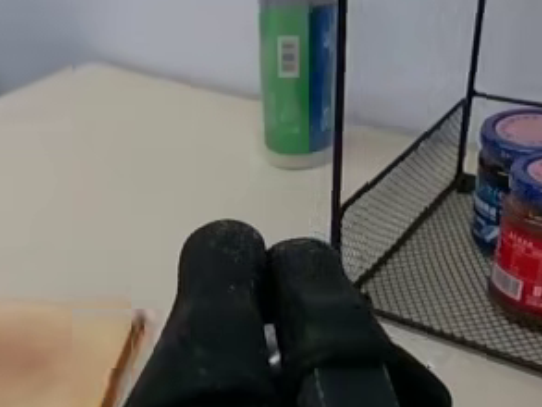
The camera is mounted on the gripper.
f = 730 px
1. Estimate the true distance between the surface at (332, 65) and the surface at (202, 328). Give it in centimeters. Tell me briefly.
The 3D distance between the surface at (332, 65) and the surface at (202, 328) comes to 50.0 centimeters.
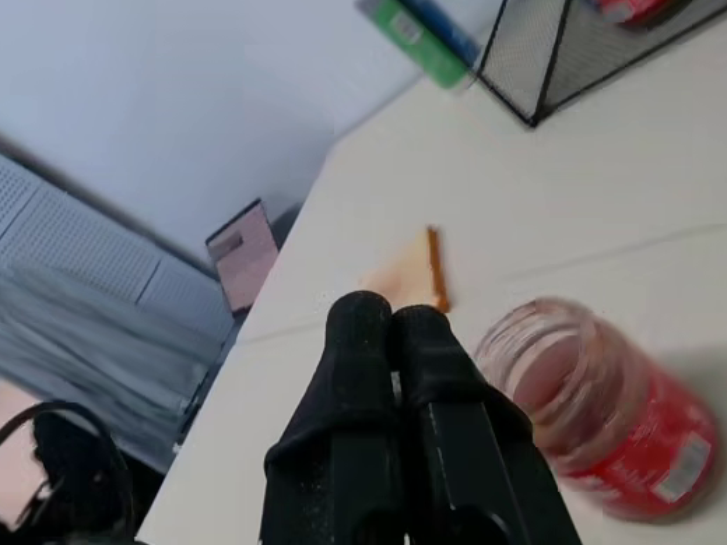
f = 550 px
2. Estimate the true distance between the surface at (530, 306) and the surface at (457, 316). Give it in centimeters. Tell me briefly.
The 3D distance between the surface at (530, 306) and the surface at (457, 316) comes to 17.4 centimeters.
